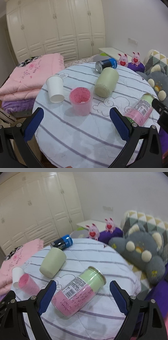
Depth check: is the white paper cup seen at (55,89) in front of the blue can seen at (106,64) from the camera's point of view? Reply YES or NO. YES
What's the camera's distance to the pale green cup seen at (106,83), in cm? 26 cm
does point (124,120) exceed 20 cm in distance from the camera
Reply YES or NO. NO
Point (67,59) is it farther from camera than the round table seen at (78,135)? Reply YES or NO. YES
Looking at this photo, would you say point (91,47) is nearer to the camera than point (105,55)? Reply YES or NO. NO
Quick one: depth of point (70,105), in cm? 26 cm
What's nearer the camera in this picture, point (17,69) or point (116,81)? point (116,81)
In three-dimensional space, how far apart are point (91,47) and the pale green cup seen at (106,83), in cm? 184 cm
